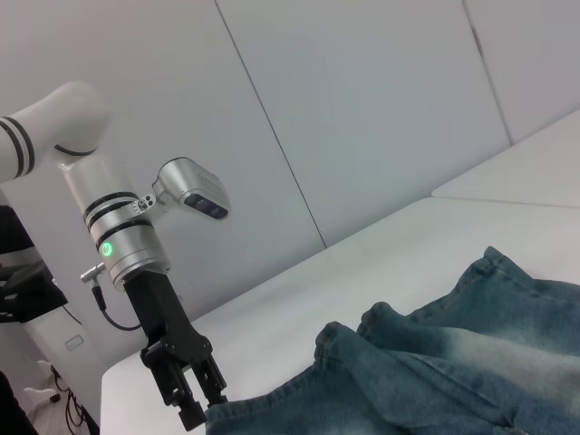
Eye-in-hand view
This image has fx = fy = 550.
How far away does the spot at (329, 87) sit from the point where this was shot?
I'd say 89.6 cm.
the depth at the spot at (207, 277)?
Its depth is about 89.4 cm.
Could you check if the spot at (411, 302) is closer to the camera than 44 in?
yes
